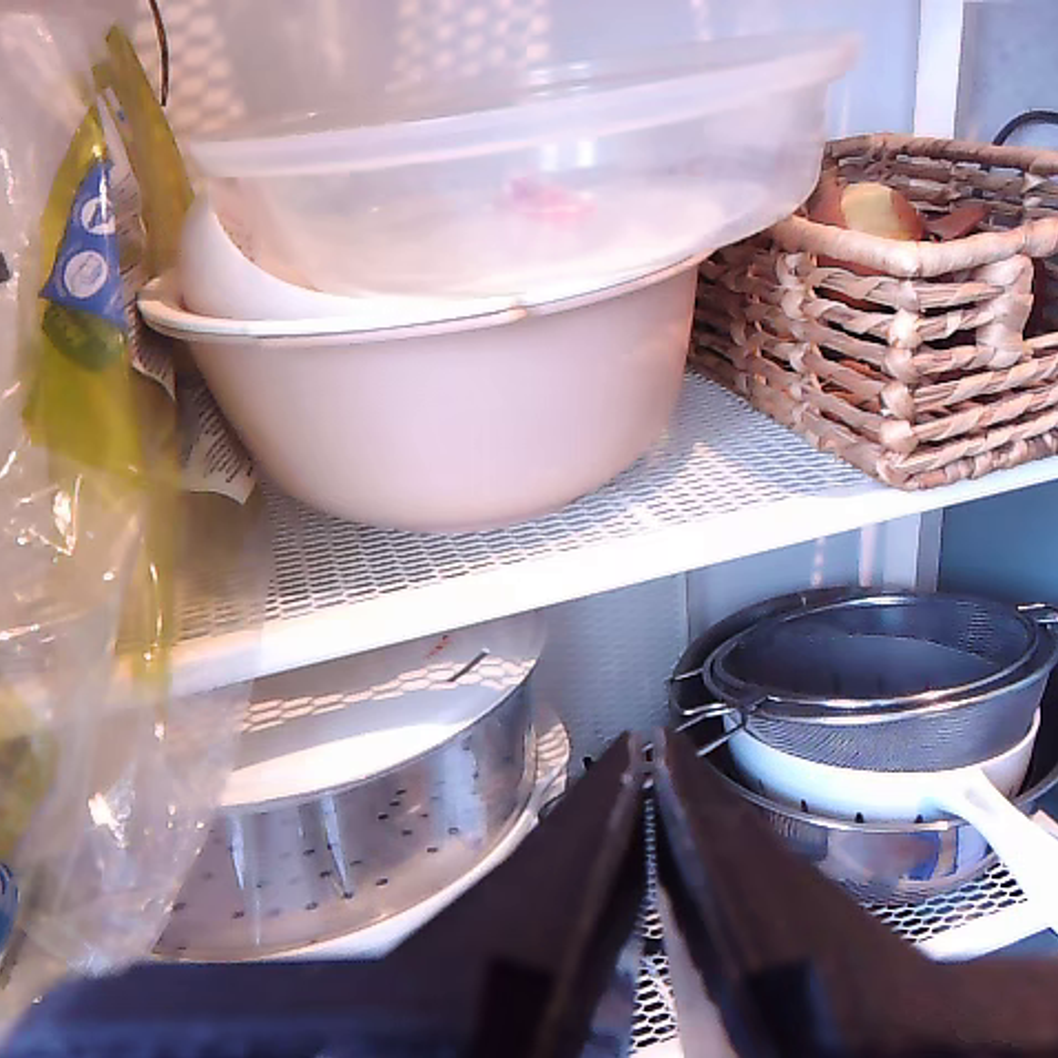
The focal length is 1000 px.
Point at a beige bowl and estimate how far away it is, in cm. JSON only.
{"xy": [452, 426], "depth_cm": 38.5}
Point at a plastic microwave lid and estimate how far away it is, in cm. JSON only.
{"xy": [600, 98], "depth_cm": 33.3}
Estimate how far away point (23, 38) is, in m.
0.340
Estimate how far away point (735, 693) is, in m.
0.635
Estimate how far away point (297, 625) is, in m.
0.400
